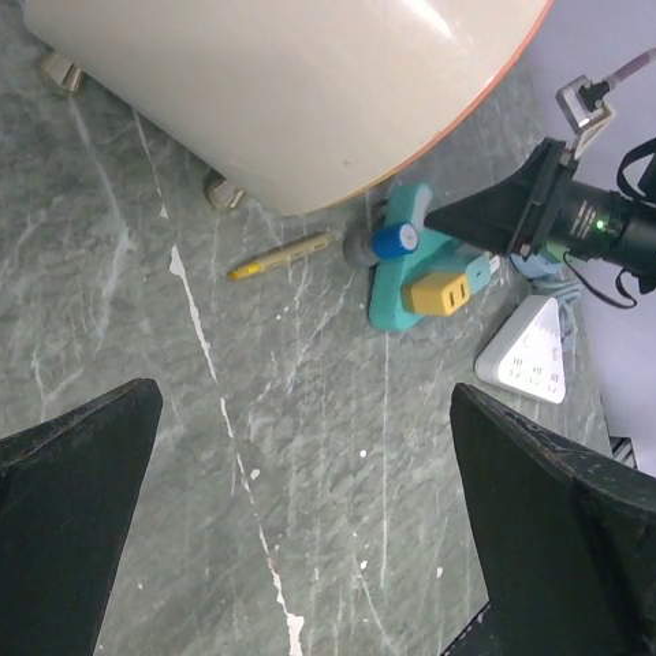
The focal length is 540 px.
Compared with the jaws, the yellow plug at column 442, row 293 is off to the right.
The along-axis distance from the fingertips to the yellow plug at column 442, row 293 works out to 225 millimeters.
